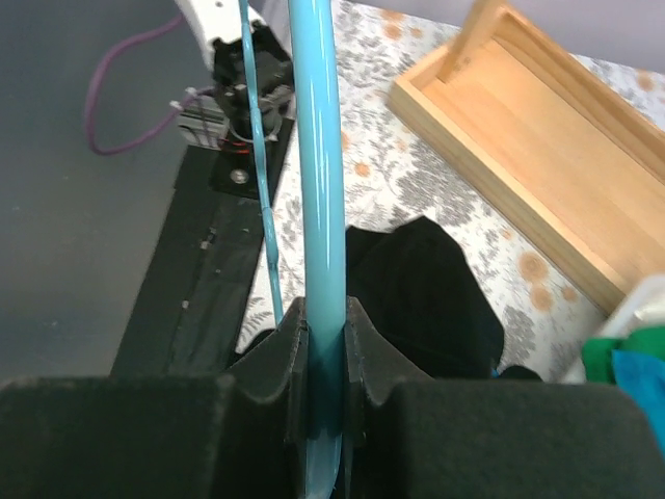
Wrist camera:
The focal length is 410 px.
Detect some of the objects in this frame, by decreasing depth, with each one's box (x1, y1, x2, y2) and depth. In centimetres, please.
1. wooden tray: [389, 0, 665, 312], 56.7 cm
2. black cloth: [346, 217, 540, 380], 39.9 cm
3. white plastic bin: [560, 274, 665, 384], 39.0 cm
4. green cloth: [582, 325, 665, 384], 36.1 cm

